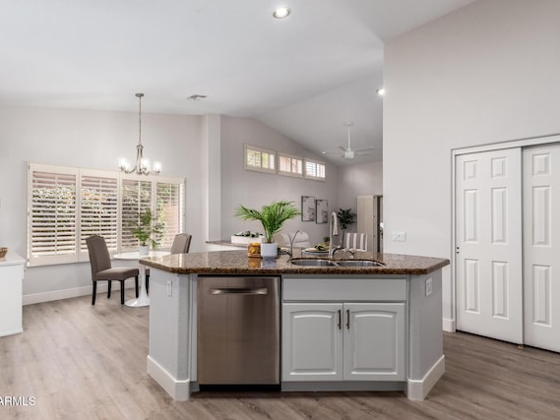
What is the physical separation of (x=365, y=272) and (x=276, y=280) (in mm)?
617

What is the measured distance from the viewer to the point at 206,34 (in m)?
3.78

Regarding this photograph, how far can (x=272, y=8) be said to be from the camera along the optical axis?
3.45 m

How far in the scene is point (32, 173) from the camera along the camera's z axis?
520 centimetres

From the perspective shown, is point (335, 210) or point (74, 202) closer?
point (74, 202)

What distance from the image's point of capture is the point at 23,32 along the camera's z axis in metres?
3.20

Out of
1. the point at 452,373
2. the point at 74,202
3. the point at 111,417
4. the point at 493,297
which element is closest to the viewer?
the point at 111,417

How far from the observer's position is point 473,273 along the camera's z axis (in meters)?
3.87

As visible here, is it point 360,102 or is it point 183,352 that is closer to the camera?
point 183,352

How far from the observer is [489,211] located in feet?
12.3

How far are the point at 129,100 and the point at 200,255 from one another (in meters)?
3.65

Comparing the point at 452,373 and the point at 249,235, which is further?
the point at 249,235

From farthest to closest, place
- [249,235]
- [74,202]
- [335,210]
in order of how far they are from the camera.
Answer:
[335,210] → [249,235] → [74,202]

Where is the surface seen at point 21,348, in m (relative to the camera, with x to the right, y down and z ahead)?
(-2.50, 1.34, 3.48)

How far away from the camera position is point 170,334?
2577 mm

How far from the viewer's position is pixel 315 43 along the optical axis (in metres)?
4.34

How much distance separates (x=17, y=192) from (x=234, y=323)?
4.37 m

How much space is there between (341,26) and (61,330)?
4607 millimetres

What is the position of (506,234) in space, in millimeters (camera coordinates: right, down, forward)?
(2286, 249, 3639)

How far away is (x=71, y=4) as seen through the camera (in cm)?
291

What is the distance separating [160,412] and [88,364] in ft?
3.84

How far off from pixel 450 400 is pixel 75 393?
263 cm

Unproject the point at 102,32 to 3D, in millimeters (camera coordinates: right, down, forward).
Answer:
(-1676, -1676, 3415)
